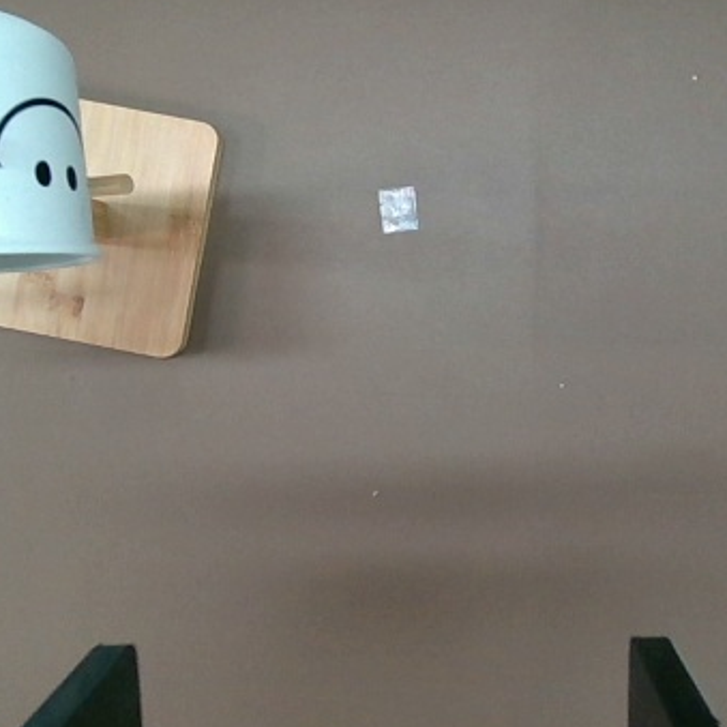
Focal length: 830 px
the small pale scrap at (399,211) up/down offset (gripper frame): Up by 11.8 centimeters.
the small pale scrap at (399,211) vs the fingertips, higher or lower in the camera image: Higher.
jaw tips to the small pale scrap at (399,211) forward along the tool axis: 40.6 centimeters.
